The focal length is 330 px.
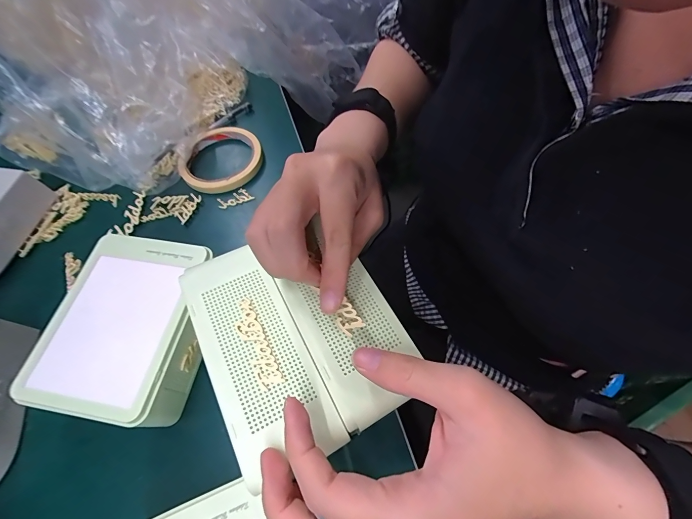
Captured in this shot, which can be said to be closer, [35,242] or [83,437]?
[83,437]

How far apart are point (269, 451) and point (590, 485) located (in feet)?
0.464

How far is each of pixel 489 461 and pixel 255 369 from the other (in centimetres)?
12.0

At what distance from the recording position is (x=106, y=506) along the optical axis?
9.77 inches

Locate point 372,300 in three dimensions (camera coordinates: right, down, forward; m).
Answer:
(0.016, 0.025, 0.202)

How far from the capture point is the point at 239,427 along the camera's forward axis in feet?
0.561

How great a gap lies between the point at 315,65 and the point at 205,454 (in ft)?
1.690

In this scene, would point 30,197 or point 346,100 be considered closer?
point 346,100

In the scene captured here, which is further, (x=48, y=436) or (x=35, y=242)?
(x=35, y=242)

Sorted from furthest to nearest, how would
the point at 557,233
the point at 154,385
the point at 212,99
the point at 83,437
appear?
the point at 212,99 > the point at 83,437 > the point at 154,385 > the point at 557,233

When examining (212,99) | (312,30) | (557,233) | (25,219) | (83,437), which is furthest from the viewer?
(312,30)

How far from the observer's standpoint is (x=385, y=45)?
0.346 m

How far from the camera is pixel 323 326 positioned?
0.193 m

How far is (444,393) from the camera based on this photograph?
146 mm

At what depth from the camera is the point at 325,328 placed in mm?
193

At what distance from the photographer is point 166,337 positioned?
244 mm

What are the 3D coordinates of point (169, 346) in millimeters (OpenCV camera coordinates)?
(-129, 63, 243)

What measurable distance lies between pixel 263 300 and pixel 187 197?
0.746 ft

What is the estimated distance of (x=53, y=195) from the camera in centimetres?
36.9

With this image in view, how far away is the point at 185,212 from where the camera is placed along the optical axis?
36.1 cm

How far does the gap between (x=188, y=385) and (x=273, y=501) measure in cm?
16.0

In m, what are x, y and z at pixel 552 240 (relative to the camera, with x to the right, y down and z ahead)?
(0.106, -0.010, 0.172)

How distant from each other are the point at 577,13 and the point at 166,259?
30.1 centimetres
